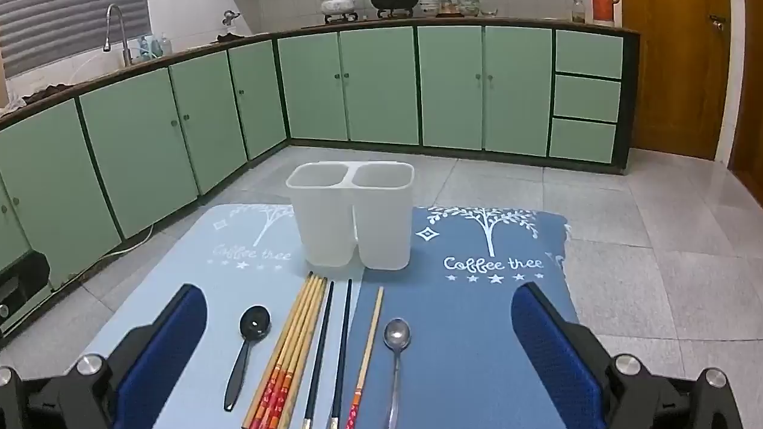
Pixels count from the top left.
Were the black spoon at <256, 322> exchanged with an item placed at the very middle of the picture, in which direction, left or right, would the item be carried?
left
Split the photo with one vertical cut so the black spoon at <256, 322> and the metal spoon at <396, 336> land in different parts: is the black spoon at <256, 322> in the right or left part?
left
